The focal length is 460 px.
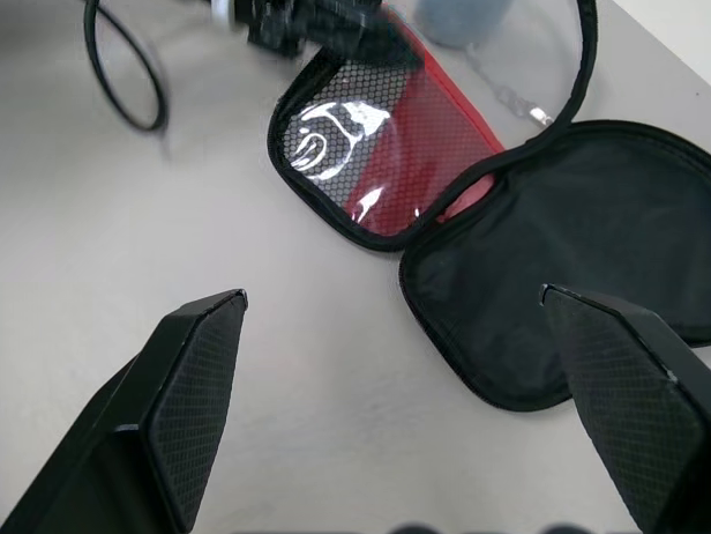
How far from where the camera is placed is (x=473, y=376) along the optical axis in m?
0.24

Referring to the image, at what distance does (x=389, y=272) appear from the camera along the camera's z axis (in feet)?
0.90

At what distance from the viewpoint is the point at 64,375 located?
21.6 centimetres

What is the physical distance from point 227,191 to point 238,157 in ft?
0.09

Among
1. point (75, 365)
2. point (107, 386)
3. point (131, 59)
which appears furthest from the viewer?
point (131, 59)

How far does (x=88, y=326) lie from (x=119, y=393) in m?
0.20

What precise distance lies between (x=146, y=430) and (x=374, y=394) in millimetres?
189

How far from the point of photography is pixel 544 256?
0.947 ft

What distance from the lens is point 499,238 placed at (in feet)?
0.94

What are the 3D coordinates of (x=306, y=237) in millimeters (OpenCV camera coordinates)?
(-30, -18, 275)

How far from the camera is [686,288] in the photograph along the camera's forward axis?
11.62 inches

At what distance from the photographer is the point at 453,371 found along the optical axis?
0.827 feet

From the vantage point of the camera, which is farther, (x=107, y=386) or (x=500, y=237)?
(x=500, y=237)

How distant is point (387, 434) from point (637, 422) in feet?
0.56

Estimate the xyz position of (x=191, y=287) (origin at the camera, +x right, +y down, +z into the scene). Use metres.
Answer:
(-0.090, 0.011, 0.246)

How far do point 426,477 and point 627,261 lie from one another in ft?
0.63

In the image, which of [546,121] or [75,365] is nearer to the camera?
[75,365]

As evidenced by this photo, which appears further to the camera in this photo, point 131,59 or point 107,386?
point 131,59

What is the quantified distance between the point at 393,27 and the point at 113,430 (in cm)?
23.9

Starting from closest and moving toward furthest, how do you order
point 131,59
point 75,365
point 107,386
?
point 107,386
point 75,365
point 131,59

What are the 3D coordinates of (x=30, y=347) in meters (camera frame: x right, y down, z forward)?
(-0.161, 0.040, 0.219)

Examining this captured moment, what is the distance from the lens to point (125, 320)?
23.3 cm

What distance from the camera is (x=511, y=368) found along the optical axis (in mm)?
250
